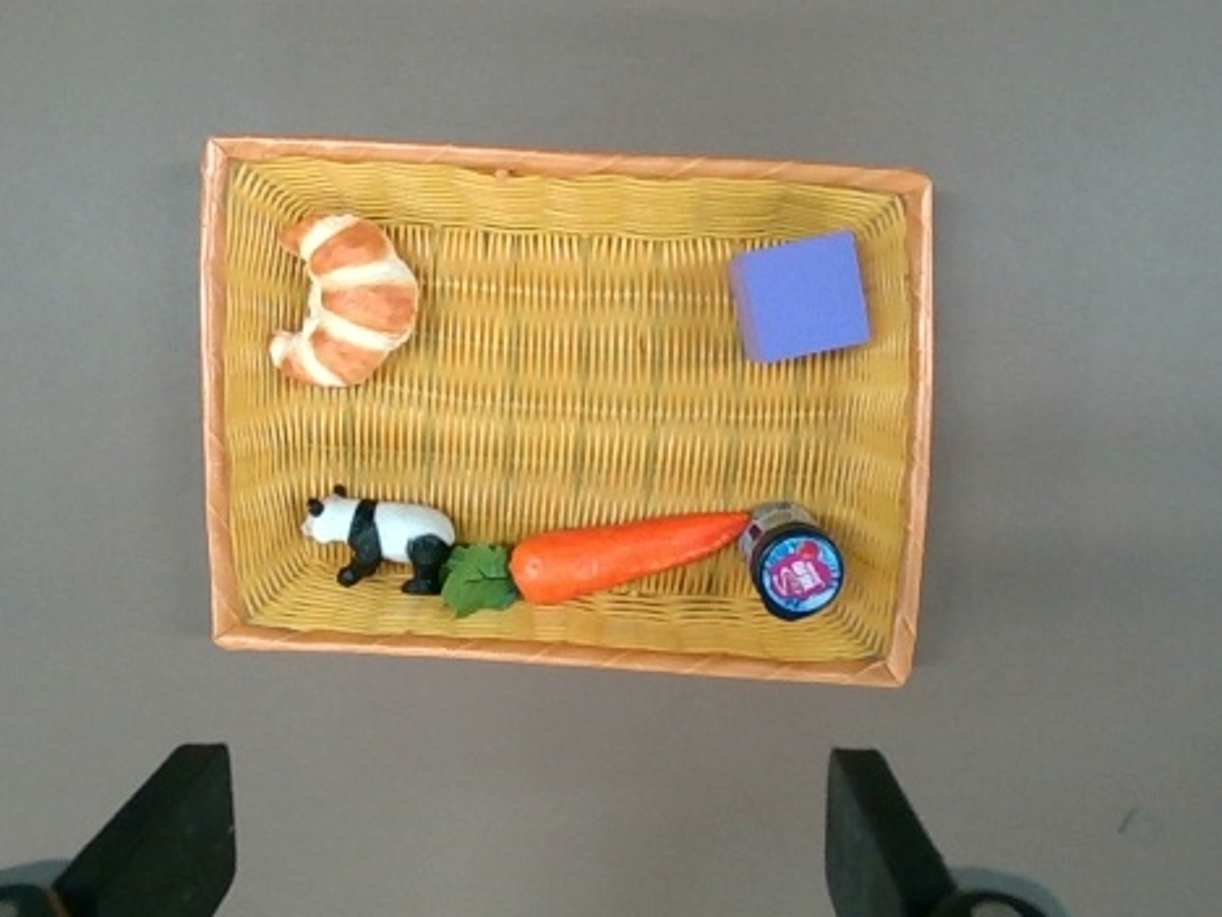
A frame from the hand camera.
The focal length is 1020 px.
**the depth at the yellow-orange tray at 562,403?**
About 616 millimeters

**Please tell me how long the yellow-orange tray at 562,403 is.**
About 400 millimeters

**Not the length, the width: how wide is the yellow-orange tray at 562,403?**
About 280 millimeters

